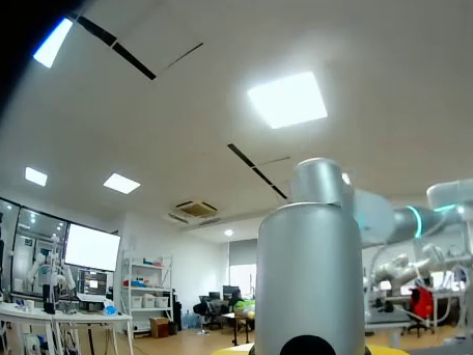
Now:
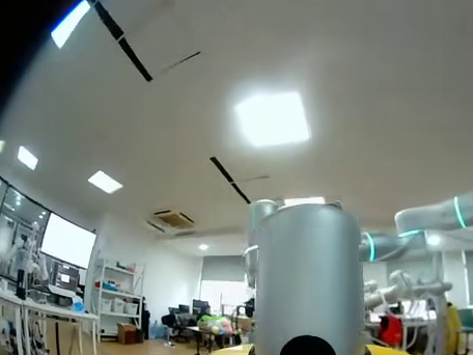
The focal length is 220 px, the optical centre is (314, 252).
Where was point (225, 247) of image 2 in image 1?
[251, 231]
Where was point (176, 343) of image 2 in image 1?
[210, 330]
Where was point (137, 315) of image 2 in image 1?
[168, 307]
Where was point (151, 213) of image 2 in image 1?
[173, 206]
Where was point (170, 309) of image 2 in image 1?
[201, 298]
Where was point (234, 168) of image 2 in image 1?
[253, 153]
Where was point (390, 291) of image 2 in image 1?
[423, 264]
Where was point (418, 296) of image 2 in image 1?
[450, 268]
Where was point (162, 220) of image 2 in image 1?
[184, 212]
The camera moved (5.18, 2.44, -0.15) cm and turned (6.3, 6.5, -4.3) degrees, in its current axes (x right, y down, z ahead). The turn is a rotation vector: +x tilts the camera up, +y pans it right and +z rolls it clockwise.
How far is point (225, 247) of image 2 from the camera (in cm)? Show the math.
In image 1: (251, 231)
Lens distortion: too large to triangulate
Estimated depth ~ 513.9 cm
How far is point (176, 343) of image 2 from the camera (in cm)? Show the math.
In image 1: (210, 330)
Lens distortion: too large to triangulate
Estimated depth ~ 405.1 cm
